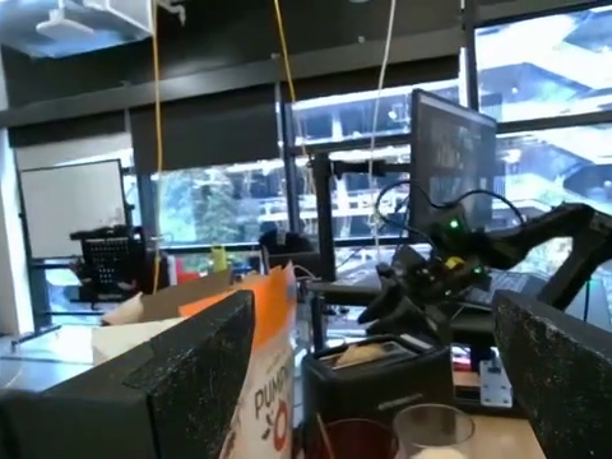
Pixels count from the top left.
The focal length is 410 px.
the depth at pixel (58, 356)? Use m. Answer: Looks like 3.358 m.
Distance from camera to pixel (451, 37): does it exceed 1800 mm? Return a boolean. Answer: true
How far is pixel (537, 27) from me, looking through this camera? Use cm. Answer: Around 289.4 cm.
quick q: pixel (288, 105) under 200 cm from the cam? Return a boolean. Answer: false
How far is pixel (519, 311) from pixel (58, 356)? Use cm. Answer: Just about 395.9 cm.
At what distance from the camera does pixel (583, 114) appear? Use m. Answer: It's about 2.853 m away.
